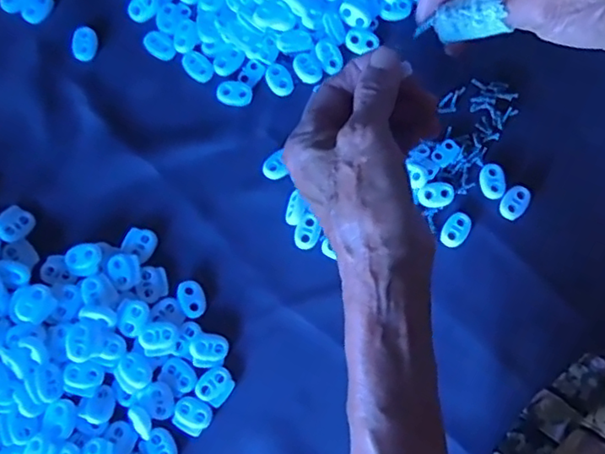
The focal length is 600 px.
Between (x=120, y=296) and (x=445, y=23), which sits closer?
(x=445, y=23)

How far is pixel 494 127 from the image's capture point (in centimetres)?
38.4

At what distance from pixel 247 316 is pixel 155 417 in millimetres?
77

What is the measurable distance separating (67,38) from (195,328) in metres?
0.21

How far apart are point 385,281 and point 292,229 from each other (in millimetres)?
116

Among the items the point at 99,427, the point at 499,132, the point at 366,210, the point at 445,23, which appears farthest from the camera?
the point at 499,132

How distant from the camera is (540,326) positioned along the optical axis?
36.4 cm

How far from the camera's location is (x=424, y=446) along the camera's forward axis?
27.2cm

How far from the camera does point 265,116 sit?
1.278ft

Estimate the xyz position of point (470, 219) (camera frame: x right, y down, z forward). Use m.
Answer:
(0.104, -0.004, 0.371)

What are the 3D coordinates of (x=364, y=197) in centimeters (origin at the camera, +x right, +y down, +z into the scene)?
(2.8, -1.3, 26.9)

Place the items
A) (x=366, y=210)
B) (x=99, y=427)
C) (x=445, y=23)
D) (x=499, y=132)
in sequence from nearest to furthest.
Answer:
(x=366, y=210) → (x=445, y=23) → (x=99, y=427) → (x=499, y=132)

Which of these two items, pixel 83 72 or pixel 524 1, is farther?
pixel 83 72

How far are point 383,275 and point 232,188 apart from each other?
146mm

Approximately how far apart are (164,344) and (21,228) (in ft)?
0.38

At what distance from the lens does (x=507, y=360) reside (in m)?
0.36

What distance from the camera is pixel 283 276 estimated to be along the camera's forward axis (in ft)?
1.21

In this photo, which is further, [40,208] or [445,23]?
[40,208]

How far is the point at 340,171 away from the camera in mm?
276

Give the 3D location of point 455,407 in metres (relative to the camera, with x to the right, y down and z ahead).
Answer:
(0.089, 0.105, 0.348)

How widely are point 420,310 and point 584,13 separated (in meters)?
0.15

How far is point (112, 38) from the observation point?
0.40 metres

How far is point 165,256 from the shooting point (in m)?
0.37
